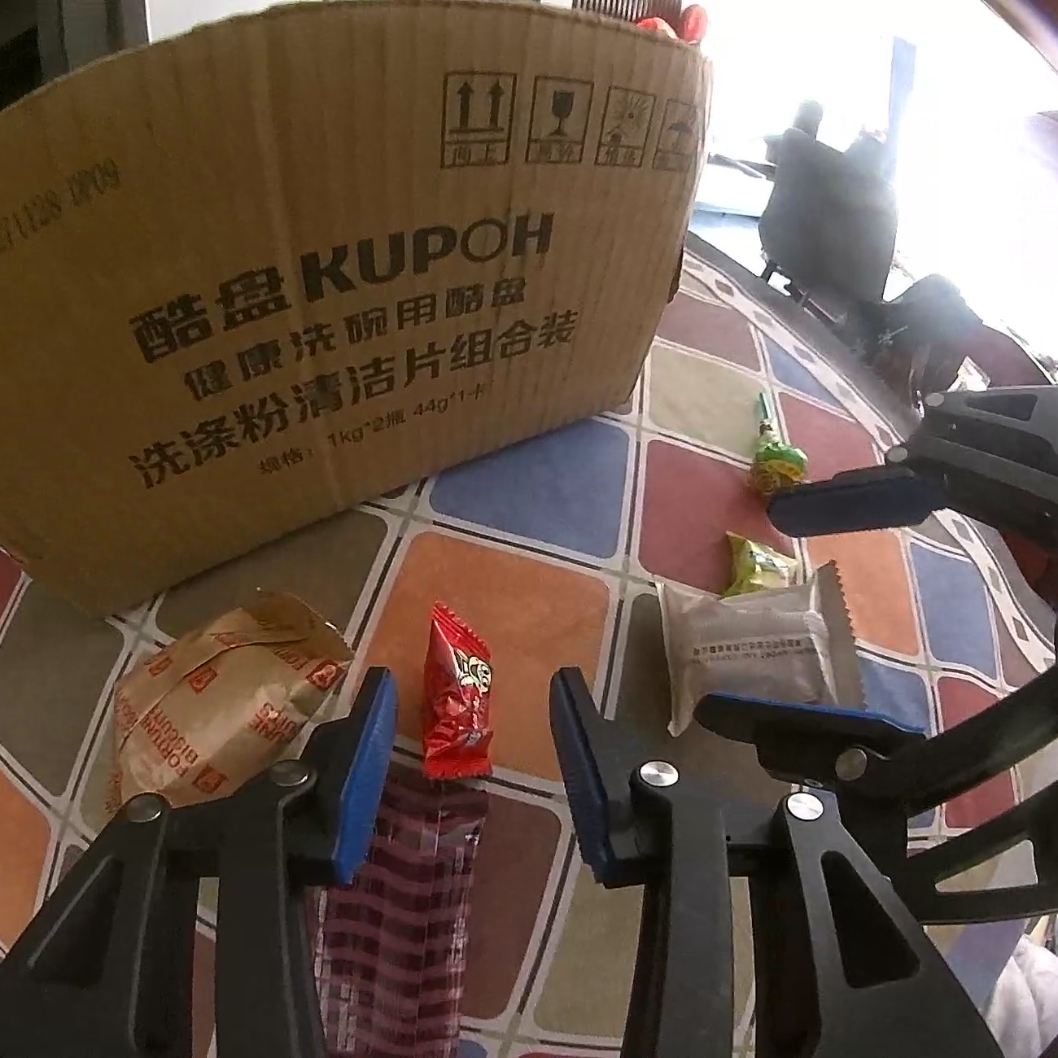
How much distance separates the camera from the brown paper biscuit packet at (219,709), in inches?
3.6 inches
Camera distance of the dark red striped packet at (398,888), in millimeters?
103 millimeters
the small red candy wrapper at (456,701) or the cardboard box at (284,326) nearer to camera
the cardboard box
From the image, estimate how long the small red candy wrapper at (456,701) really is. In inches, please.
1.7 inches
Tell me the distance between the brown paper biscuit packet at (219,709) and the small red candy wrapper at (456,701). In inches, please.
2.2 inches
